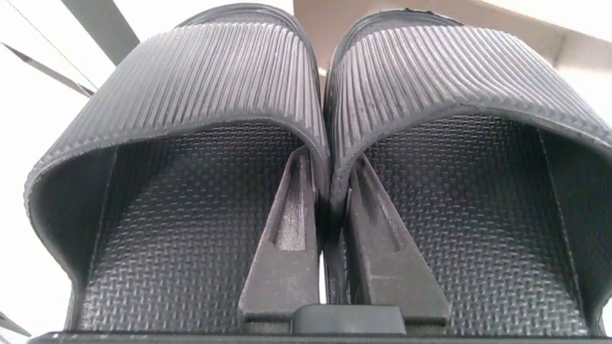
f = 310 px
How far into the scene is point x=240, y=139, counting from the camera? In cm, please. Answer in JSON.
Answer:
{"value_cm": 13.2}
How far is point x=148, y=173 from me, looking through this camera? In cm, please. Answer in JSON.
Answer:
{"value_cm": 12.4}
How far are point x=240, y=139 and point x=148, y=173 from each other? In cm, please. Answer in JSON.
Answer:
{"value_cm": 3.9}
